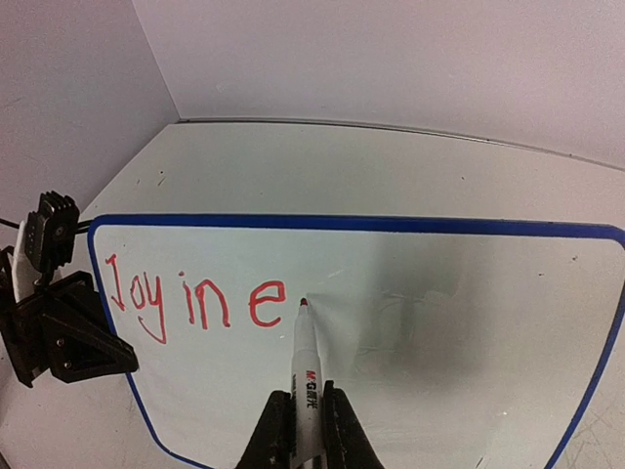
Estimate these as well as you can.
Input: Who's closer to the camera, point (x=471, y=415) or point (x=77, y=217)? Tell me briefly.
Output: Going with point (x=471, y=415).
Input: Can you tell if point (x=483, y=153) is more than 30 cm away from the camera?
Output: Yes
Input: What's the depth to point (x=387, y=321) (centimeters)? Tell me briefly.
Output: Roughly 14.1 cm from the viewpoint.
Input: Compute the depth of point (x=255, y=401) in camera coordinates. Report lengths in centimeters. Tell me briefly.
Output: It's 17.9 cm away.
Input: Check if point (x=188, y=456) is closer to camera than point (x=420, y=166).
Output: Yes
